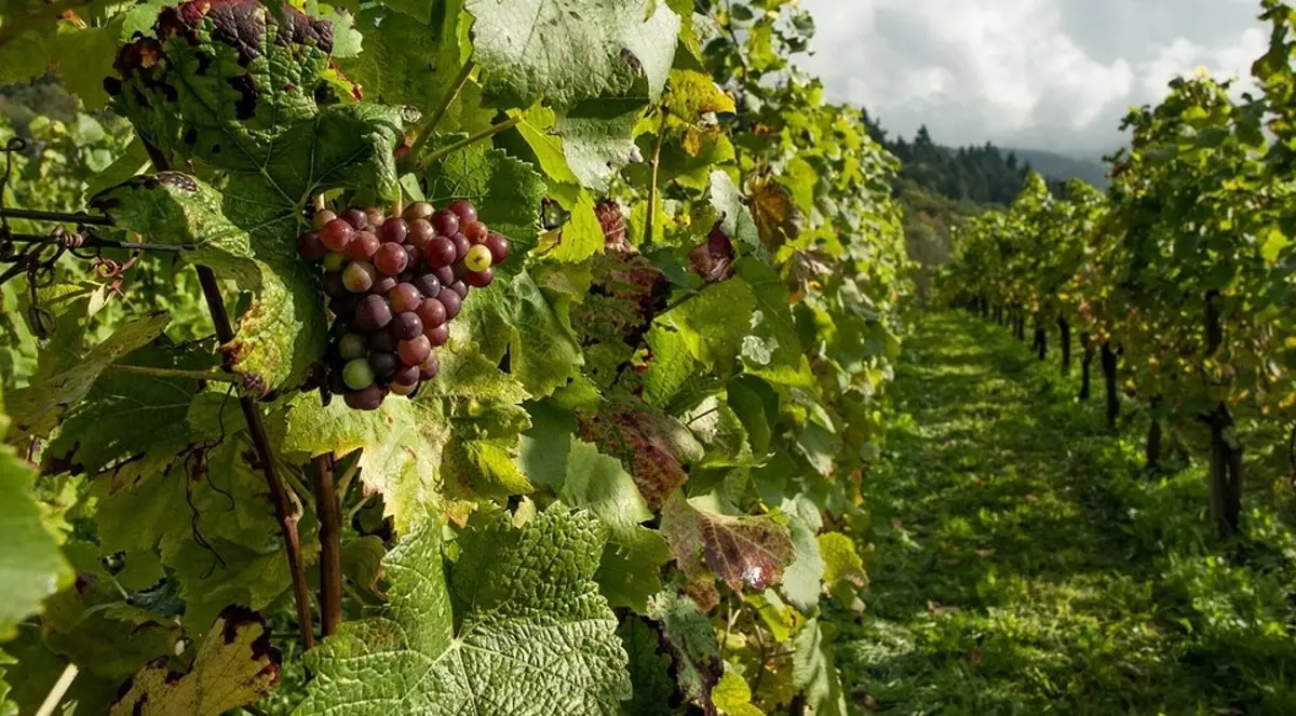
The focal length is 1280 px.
Not the length, the width: how wide is the grape bunch (inches)? Format: JSON
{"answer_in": 3.9}

What's the actual width across the vine stem at 257,440 (inches)? Format: JSON
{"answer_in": 0.3}

Is the vine stem at 257,440 or is the brown spotted leaf at 727,545 the farther one from the camera? Format: JSON
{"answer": "brown spotted leaf"}

